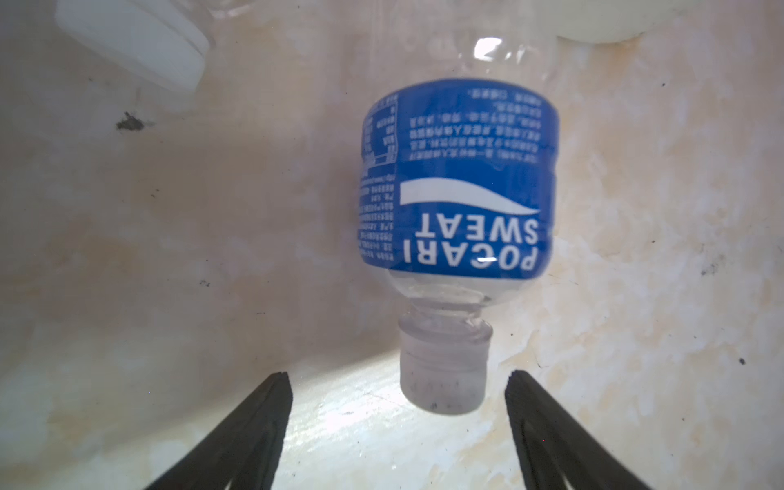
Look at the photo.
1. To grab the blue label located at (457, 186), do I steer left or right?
right
